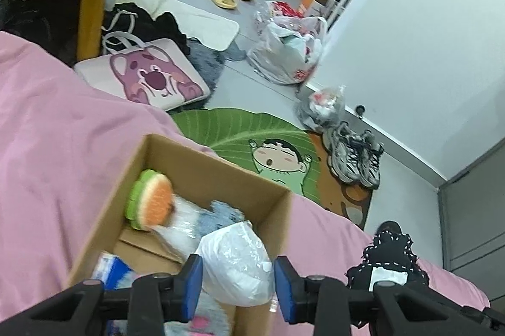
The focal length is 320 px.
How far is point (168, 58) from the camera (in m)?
1.024
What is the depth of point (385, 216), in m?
1.208
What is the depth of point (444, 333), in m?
0.059
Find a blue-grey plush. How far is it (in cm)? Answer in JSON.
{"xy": [219, 216], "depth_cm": 32.0}
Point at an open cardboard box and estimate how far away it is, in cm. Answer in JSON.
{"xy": [200, 163], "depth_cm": 30.7}
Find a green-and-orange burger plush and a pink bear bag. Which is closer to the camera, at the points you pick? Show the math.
Green-and-orange burger plush: at (151, 201), depth ≈ 30.3 cm
Pink bear bag: at (149, 78), depth ≈ 94.2 cm
Compare the depths: 30.3 < 94.2
Closer: green-and-orange burger plush
